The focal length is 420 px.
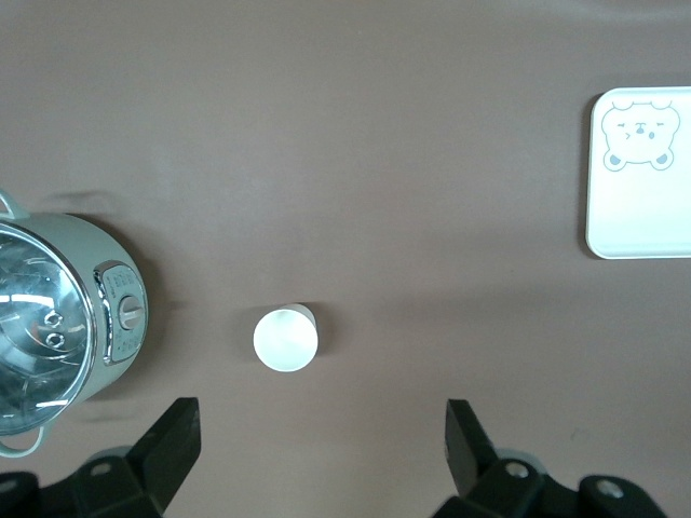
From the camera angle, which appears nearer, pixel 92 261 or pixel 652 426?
pixel 92 261

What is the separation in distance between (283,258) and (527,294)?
0.339 meters

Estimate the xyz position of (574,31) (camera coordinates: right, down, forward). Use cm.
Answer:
(29.2, -30.0, 53.6)

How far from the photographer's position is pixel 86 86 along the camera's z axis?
0.548 m

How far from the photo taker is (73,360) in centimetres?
51.0

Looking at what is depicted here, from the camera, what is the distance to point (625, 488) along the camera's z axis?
0.322 feet

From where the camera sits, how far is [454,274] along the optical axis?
57.2 centimetres

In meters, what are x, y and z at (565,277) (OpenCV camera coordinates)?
(0.297, 0.020, 0.572)

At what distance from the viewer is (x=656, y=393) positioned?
1.933 feet

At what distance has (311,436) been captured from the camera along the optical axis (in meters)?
0.600

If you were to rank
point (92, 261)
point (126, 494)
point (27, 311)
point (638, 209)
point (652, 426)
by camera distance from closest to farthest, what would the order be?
point (126, 494), point (92, 261), point (27, 311), point (638, 209), point (652, 426)

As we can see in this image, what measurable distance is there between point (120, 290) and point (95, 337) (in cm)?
6.0

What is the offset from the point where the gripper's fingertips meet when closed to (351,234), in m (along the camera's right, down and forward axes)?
(0.014, -0.101, 0.403)

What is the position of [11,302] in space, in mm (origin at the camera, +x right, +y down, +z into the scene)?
(-418, 48, 514)

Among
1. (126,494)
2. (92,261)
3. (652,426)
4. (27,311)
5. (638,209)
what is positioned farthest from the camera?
(652,426)

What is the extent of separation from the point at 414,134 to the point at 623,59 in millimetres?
287

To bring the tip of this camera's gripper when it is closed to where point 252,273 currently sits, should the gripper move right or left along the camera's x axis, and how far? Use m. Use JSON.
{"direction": "left", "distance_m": 0.122}

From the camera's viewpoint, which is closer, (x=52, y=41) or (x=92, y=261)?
(x=92, y=261)

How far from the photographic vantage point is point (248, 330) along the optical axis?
58.4 cm

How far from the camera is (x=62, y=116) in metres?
0.552

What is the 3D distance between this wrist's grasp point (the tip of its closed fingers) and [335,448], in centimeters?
48.3

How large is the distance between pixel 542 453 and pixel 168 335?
0.560m

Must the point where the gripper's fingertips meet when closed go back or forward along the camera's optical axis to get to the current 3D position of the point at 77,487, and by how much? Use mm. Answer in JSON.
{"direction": "back", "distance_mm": 63}

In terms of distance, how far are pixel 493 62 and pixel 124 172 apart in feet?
1.675

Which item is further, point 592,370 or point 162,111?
point 592,370

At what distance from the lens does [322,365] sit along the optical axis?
58.8 cm

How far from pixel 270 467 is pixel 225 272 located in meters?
0.292
